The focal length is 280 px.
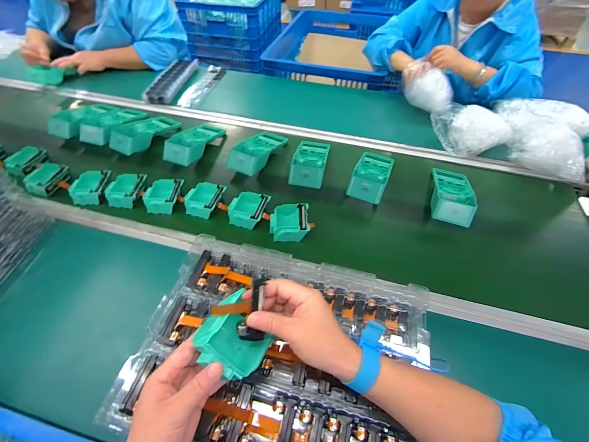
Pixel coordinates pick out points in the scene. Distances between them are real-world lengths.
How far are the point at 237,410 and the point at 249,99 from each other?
104.0cm

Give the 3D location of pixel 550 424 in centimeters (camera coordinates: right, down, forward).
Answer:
(53.9, 42.9, 58.3)

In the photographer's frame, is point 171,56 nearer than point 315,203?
No

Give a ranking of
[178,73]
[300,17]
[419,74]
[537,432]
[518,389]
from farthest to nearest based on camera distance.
1. [300,17]
2. [178,73]
3. [419,74]
4. [518,389]
5. [537,432]

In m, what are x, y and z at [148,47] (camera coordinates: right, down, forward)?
(-0.535, -0.640, 1.020)

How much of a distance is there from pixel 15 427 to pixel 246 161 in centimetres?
57.2

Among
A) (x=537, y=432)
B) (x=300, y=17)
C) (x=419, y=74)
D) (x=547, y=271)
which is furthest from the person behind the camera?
(x=300, y=17)

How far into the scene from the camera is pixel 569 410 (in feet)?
1.762

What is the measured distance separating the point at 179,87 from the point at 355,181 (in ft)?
2.380

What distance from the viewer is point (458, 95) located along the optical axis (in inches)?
41.31

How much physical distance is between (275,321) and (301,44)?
1.624m

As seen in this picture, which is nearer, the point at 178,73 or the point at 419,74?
the point at 419,74

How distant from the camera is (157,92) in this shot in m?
0.898

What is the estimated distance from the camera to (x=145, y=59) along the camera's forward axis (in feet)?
3.383

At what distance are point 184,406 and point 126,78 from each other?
4.149 ft

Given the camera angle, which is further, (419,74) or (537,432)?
(419,74)

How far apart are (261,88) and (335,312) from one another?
978 mm

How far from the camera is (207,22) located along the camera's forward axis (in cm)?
164.2

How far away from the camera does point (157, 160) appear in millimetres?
739

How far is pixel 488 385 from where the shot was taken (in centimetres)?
70.1

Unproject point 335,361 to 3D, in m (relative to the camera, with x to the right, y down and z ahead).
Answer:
(0.041, 0.141, 0.280)

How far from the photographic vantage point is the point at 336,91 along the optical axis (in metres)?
1.096

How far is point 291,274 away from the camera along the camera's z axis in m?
0.458
